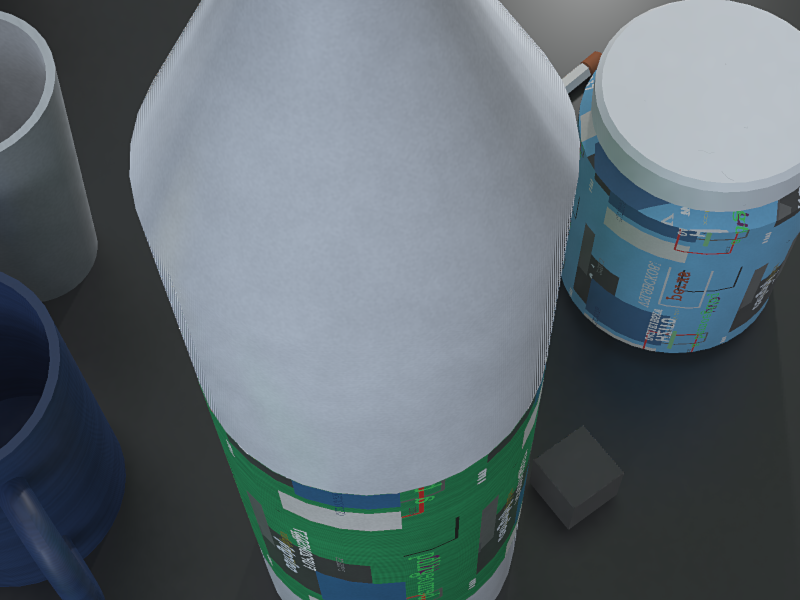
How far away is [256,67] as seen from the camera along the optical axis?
0.691ft

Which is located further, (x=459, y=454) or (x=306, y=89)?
(x=459, y=454)

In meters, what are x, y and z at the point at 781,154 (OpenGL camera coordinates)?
(0.116, 0.044, -0.400)

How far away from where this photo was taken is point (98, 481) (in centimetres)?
43.8

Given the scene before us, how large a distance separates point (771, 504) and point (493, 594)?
0.11m

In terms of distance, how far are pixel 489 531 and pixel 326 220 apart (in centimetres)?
16.7

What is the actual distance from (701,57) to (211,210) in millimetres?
237

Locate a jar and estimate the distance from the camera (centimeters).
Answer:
[686,175], 39.7 centimeters

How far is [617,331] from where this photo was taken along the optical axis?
0.48 m

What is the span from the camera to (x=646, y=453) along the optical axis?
472 millimetres

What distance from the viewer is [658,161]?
1.312ft

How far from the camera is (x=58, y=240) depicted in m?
0.48

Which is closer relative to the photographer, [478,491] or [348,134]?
[348,134]

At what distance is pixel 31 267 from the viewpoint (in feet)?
1.58

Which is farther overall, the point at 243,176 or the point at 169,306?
the point at 169,306

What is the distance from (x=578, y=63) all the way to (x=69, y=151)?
0.22 metres

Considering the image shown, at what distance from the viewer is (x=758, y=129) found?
1.328ft

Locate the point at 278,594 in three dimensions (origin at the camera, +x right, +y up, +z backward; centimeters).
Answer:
(-4.2, -10.1, -45.0)
